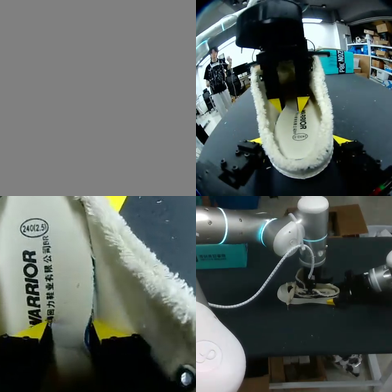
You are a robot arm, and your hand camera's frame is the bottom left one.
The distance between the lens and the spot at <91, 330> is 102 mm.
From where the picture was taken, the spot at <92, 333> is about 97 mm away.
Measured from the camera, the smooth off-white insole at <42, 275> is 95 mm away.
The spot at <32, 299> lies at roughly 96 mm from the camera.
